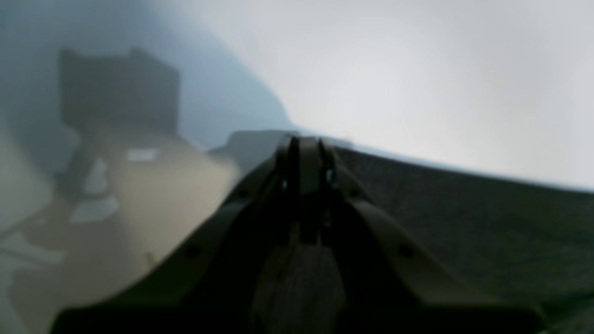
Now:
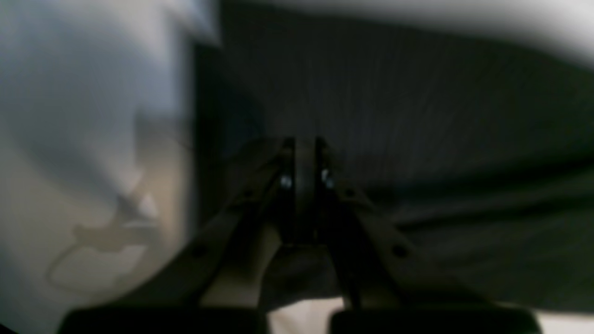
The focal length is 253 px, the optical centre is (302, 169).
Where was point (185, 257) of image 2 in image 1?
on the gripper
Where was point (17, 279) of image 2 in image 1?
out of view
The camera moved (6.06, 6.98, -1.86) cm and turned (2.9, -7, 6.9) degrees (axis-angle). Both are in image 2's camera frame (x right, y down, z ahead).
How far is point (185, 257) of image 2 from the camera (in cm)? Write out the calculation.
In image 1: it moves with the camera, so can't triangulate
Depth ≈ 6.1 cm
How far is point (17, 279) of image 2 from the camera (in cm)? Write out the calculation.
In image 1: out of view, so can't triangulate
Depth ≈ 19.0 cm
